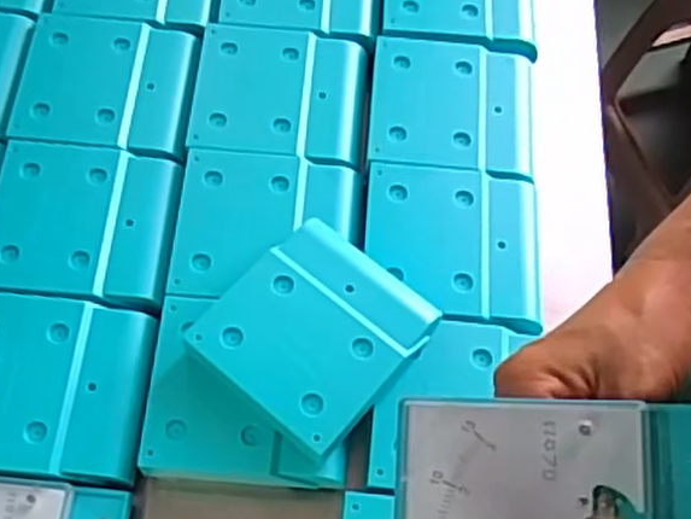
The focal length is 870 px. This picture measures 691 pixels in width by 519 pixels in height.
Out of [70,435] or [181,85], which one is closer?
[70,435]

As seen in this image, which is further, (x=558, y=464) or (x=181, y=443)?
(x=181, y=443)

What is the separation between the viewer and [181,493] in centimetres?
50.4

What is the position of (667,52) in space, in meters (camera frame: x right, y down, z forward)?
(0.573, -0.368, 1.562)

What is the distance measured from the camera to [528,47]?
61.0cm

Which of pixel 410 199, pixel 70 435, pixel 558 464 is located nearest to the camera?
pixel 558 464

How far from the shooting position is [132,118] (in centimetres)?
56.0

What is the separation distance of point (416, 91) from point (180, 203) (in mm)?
174

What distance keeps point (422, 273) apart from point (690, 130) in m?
1.215

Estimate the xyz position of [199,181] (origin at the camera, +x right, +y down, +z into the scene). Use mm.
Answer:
(-92, -49, 545)

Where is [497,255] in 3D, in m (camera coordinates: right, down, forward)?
(0.094, -0.003, 0.538)

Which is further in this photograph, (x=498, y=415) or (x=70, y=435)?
(x=70, y=435)

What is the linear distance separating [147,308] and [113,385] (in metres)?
0.051

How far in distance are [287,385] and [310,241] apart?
91mm

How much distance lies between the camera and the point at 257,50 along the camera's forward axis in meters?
0.588

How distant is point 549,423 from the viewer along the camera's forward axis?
301mm

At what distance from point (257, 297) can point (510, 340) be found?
0.153 metres

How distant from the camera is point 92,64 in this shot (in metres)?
0.577

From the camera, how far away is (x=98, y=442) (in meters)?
0.478

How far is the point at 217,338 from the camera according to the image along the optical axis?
0.474 m

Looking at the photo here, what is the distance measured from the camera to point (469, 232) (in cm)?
54.1

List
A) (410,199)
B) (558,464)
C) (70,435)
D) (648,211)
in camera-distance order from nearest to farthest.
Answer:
(558,464), (70,435), (410,199), (648,211)

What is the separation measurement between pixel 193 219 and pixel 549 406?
293mm
